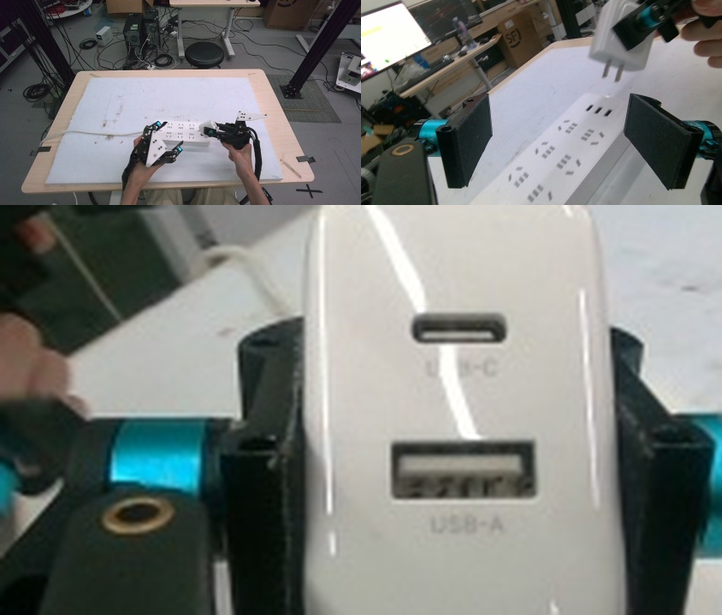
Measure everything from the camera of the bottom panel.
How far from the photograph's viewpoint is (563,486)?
0.090m

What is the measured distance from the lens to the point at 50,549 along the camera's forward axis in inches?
3.16

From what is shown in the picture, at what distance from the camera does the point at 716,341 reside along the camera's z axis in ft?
0.948

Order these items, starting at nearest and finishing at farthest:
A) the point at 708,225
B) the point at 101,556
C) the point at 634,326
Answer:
the point at 101,556, the point at 634,326, the point at 708,225

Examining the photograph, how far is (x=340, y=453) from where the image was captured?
93mm

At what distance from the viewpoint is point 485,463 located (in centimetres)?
9.2

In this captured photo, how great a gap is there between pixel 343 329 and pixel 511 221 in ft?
0.081

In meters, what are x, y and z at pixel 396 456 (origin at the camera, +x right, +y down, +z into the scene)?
(0.004, 0.005, 0.092)

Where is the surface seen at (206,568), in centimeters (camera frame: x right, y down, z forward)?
(-1.3, 1.4, 6.9)

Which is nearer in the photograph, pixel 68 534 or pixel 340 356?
pixel 68 534

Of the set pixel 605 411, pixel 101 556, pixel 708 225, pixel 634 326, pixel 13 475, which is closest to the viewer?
pixel 101 556

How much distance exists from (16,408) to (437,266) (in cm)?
10.5

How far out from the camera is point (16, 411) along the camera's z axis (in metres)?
0.164

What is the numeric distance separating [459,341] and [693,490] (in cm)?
3.1

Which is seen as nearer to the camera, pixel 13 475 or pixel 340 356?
pixel 340 356

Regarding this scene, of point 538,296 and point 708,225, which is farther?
point 708,225

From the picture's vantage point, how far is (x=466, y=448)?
9.2cm

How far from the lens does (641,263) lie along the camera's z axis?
35.7cm

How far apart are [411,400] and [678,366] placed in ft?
0.723

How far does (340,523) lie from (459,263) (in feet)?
0.112

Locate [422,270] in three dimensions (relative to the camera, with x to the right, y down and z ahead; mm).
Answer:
(7, -17, 97)

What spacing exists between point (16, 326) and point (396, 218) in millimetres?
168

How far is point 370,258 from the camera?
98 millimetres
